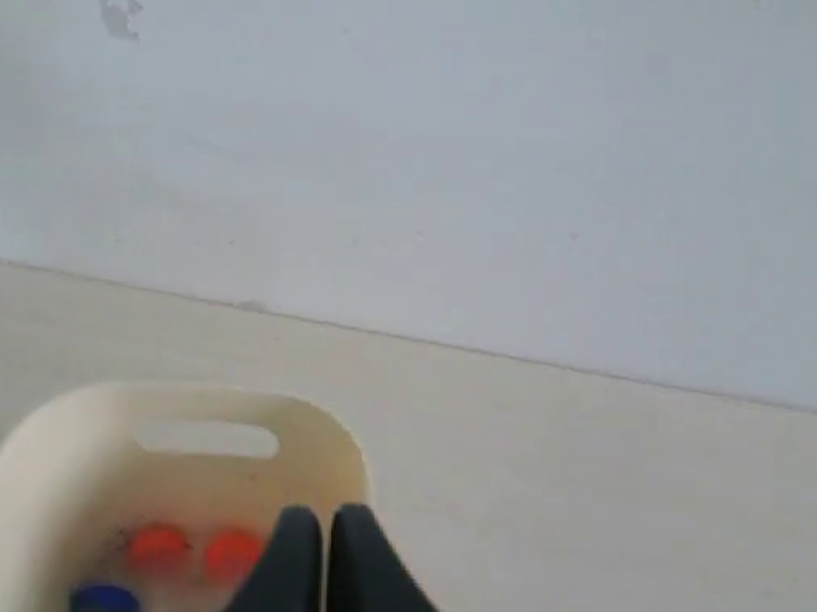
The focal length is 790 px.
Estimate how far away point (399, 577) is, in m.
0.09
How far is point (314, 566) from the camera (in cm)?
9.5
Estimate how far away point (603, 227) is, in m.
0.52
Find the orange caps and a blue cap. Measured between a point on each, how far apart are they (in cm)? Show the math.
Orange caps: pixel (156, 546), depth: about 48.1 cm
Blue cap: pixel (103, 603), depth: about 45.0 cm
Gap in the image plane: about 3.3 cm
Depth gap = 48.1 - 45.0 = 3.1 cm
Total distance = sqrt(gap in the image plane^2 + depth gap^2) = sqrt(3.3^2 + 3.1^2) = 4.5 cm
